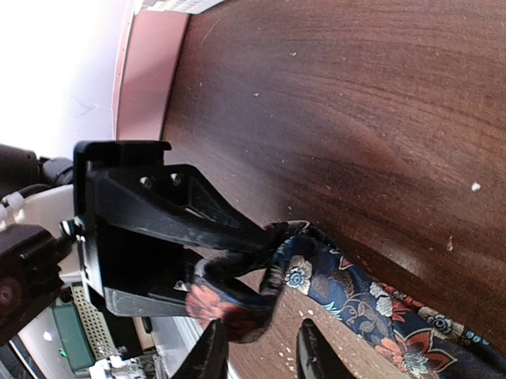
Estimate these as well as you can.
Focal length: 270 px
**What lateral offset do the fingertips have to make up to be aligned with the patterned fabric at (424, 343)? Use cm.**
6.3 cm right

**What's the camera's distance to the patterned fabric at (424, 343)? Use cm.**
roughly 7.8 cm

